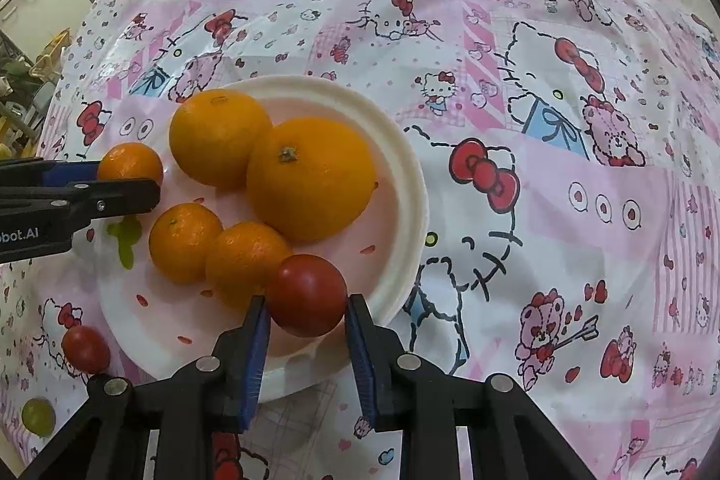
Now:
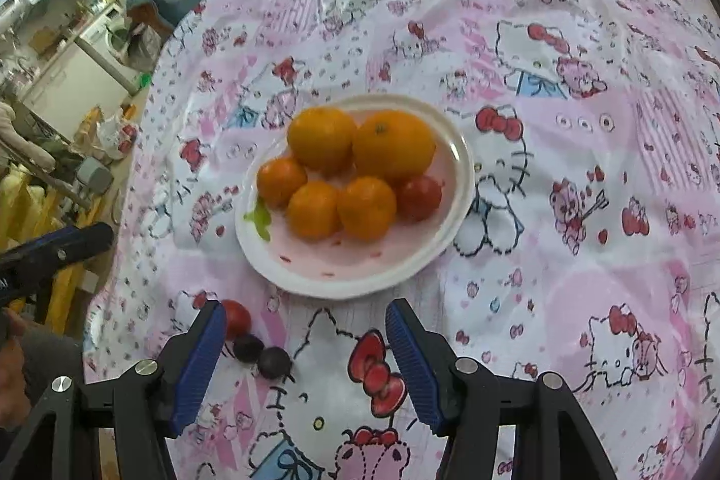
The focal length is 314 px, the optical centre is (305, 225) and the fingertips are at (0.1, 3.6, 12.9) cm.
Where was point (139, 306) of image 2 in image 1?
[18, 300]
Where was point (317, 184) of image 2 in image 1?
[196, 205]
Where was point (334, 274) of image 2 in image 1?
[192, 342]
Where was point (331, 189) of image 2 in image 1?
[212, 219]
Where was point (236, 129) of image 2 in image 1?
[139, 97]
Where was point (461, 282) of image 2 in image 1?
[349, 413]
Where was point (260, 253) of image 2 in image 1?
[113, 284]
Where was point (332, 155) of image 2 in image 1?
[220, 169]
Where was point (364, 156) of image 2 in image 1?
[256, 191]
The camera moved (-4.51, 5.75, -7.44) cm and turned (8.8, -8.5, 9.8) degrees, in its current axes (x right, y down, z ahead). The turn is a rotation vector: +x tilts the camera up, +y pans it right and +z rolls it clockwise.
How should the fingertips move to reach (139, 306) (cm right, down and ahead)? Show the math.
In image 1: (18, 300)
Lens distortion: too large to triangulate
Estimated depth ≈ 28.4 cm
Right of the camera ≈ -17.1 cm
Down from the camera ≈ 8.3 cm
From the fingertips = (right, down, depth) − fingertips = (-17.1, 8.3, 28.4) − (0.1, 3.6, 12.9) = (-17.2, 4.7, 15.5) cm
Between the fingers? no
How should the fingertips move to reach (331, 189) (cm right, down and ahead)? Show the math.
In image 1: (212, 219)
Lens distortion: small
Corrected for the turn = (212, 219) rotated by (-8.8, 8.5, -9.8) degrees = (264, 279)
Shift in y = 279 − 189 = 90 px
Pixels from centre = 279 − 225 = 54 px
Depth = (focal length × move down − pixels from centre × move ahead) ÷ shift = (314 × 5.75 − 54 × (-7.44)) ÷ 90 = (1805.5 − (-401.76)) ÷ 90 = 2207.26 ÷ 90 = 24.5 cm
Right of the camera = (x − centre x) × depth ÷ focal length = (331 − 305) × 24.5 ÷ 314 = 2.0 cm
Down from the camera = (y − centre y) × depth ÷ focal length = (189 − 225) × 24.5 ÷ 314 = -2.8 cm
From the fingertips = (right, down, depth) − fingertips = (2.0, -2.8, 24.5) − (0.1, 3.6, 12.9) = (1.9, -6.4, 11.6) cm
Between the fingers? no
